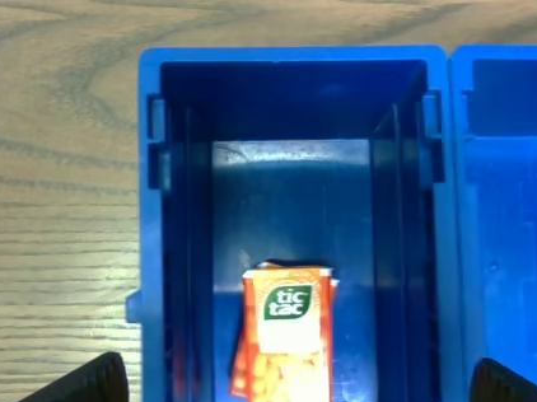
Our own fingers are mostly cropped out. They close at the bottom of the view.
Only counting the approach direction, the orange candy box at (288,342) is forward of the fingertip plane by 0.051 meters.
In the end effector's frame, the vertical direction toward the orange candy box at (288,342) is down.
